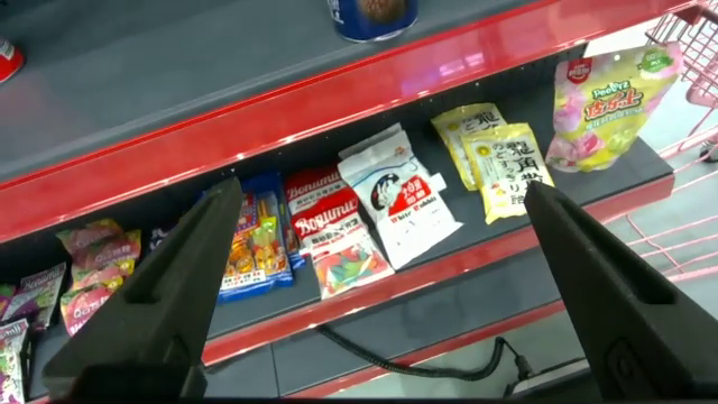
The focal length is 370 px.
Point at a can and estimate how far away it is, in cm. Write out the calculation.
Location: (370, 20)
Edge pixels: (334, 21), (415, 21)
Size in the image = 415 - 334 = 81 px
True size: about 5.8 cm
Depth = focal length * true size / size in the image = 370 * 5.8 / 81 = 26.5 cm
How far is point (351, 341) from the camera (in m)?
0.957
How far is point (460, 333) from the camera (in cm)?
93.2
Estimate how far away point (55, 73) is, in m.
0.342
